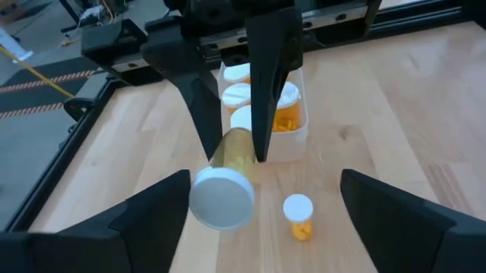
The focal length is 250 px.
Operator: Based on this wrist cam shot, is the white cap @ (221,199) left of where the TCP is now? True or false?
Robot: true
